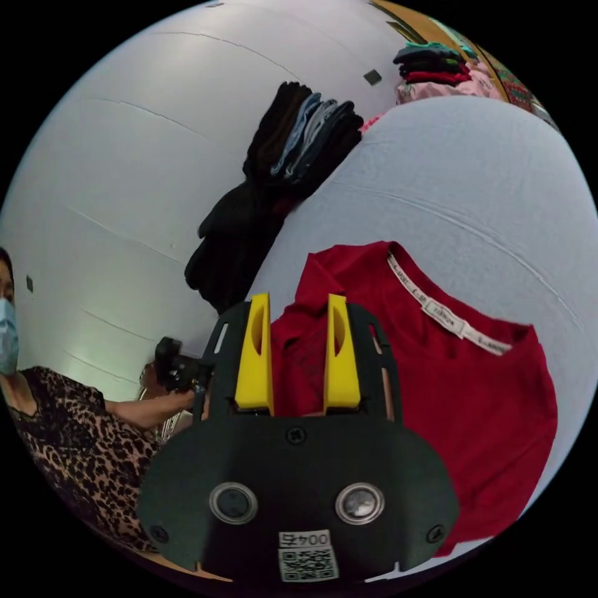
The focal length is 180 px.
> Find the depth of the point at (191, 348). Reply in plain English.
In camera coordinates, the point at (191, 348) has a depth of 109.5 centimetres.
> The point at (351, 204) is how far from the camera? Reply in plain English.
The z-distance from the camera to the point at (351, 204) is 37.7 centimetres.
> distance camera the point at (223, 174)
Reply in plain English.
Along the camera's viewing axis, the point at (223, 174) is 66.7 centimetres out.
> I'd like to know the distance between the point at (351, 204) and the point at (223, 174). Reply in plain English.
The direct distance between the point at (351, 204) and the point at (223, 174) works out to 70.2 centimetres.
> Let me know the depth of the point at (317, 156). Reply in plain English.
The z-distance from the camera to the point at (317, 156) is 46.0 centimetres.
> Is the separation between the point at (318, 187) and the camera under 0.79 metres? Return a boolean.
True
